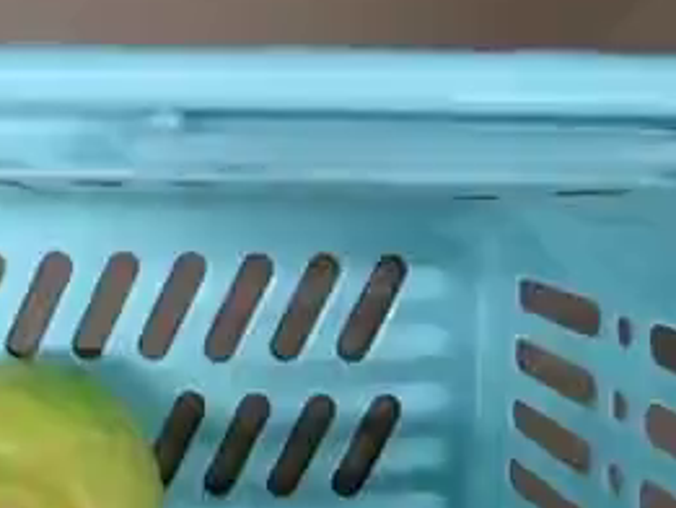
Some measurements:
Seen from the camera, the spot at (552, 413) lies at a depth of 30.0 cm.
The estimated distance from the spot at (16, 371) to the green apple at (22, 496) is 3.9 cm.
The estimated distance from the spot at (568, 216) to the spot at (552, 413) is 6.4 cm.
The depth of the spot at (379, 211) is 33.3 cm.
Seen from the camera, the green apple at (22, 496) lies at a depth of 26.2 cm.
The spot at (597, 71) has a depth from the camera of 15.3 cm.
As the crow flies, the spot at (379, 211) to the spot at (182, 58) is 19.1 cm.
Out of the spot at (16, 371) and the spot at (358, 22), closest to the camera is the spot at (16, 371).
